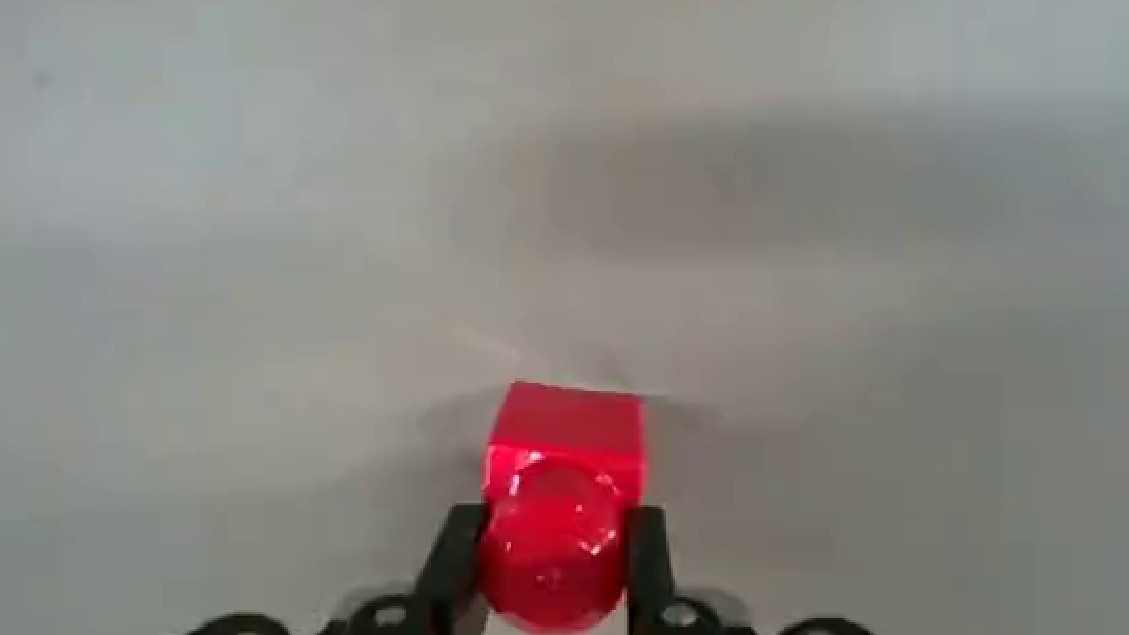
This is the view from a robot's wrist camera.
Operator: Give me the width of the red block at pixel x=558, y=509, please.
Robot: 1.0 inches
